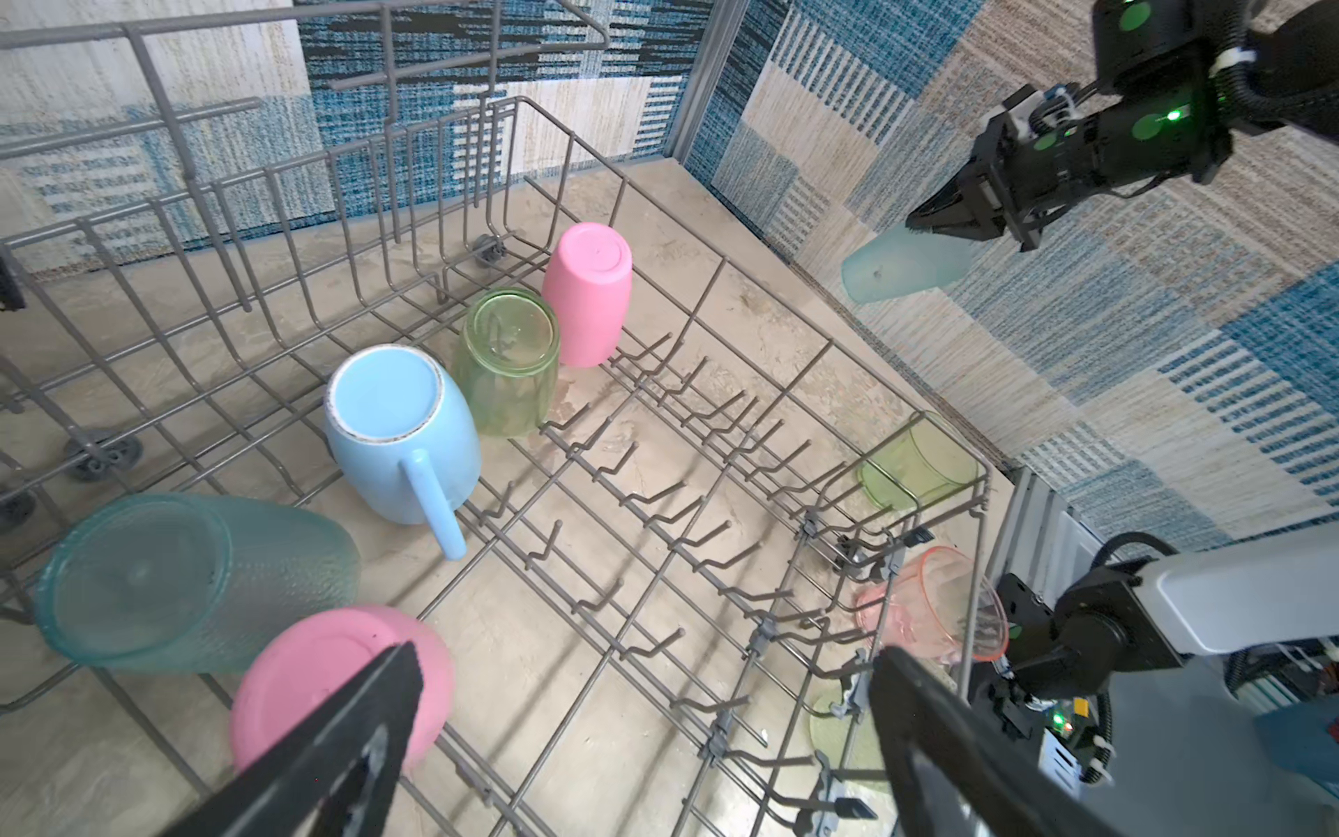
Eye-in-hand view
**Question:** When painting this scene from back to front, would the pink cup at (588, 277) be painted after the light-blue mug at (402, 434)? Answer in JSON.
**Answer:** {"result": "no"}

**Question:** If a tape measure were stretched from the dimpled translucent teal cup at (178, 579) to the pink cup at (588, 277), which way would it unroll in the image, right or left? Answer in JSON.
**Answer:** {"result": "right"}

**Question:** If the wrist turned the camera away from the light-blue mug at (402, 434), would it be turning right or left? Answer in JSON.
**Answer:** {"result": "right"}

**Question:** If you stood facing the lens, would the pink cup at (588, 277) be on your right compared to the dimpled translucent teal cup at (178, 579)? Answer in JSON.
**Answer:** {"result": "no"}

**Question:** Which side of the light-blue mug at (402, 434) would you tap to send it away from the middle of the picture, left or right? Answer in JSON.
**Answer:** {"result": "right"}

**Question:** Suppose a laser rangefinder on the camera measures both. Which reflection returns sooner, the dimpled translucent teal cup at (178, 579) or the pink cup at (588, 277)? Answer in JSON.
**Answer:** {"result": "the dimpled translucent teal cup"}

